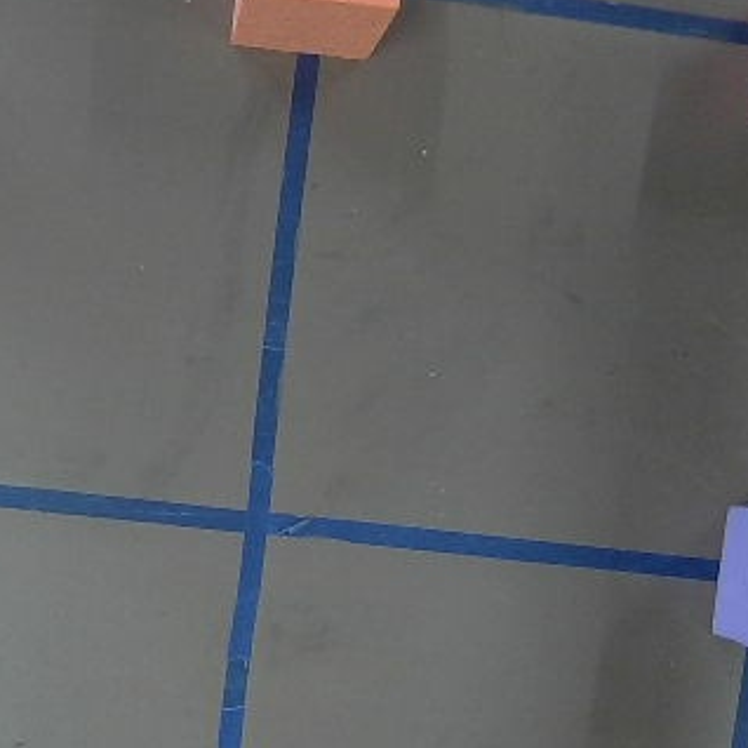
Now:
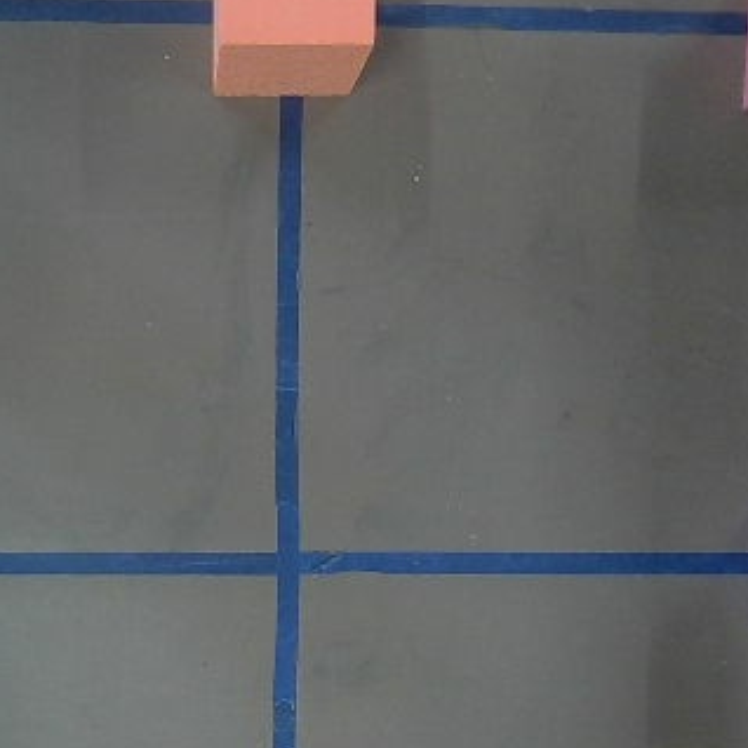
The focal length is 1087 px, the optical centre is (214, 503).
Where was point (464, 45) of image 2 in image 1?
[486, 24]
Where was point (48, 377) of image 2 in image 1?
[35, 310]
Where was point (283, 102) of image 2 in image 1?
[299, 59]
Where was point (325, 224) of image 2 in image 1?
[329, 187]
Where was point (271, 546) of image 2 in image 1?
[241, 504]
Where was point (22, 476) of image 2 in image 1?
out of view
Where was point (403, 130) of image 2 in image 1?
[416, 102]
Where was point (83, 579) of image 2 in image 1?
[50, 517]
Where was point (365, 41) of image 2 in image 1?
[390, 5]
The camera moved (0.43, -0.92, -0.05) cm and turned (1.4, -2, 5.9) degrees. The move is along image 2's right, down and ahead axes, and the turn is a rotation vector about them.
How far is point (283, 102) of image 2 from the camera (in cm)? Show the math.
In image 1: (299, 59)
Lens distortion: small
With the camera's turn undone = (299, 59) rotated by (-1.4, 2, -5.9) degrees = (292, 80)
Disparity in y = 80 − 102 = -22 px
Pixels from centre = 80 − 503 = -423 px
Depth = (focal length × move down − pixels from centre × move ahead) ÷ disparity = (1087 × (-0.92) − (-423) × (-0.05)) ÷ (-22) = (-1000.04 − 21.15) ÷ (-22) = -1021.19 ÷ (-22) = 46.4 cm
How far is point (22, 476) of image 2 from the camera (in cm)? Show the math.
In image 1: out of view, so can't triangulate
Depth ≈ 47.4 cm
